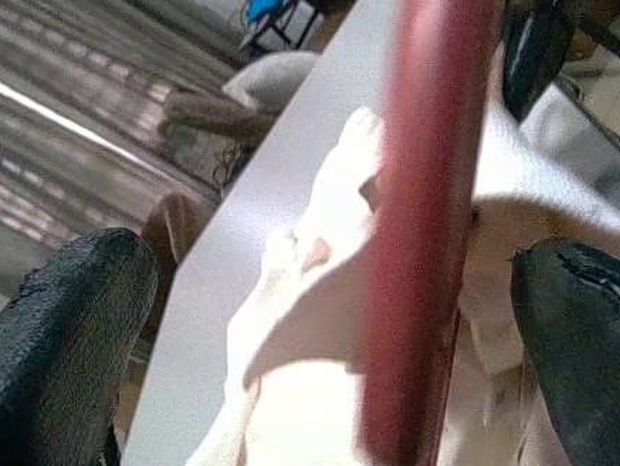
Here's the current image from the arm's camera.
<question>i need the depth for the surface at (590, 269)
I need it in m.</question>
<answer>0.082 meters</answer>
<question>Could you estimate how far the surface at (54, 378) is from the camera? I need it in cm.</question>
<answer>6.4 centimeters</answer>
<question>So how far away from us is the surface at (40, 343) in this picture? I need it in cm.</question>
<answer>6.4 centimeters</answer>
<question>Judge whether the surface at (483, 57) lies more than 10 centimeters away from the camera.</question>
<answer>No</answer>
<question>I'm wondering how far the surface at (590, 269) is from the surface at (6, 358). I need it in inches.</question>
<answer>3.0 inches</answer>
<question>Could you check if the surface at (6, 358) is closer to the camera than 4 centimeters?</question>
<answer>No</answer>
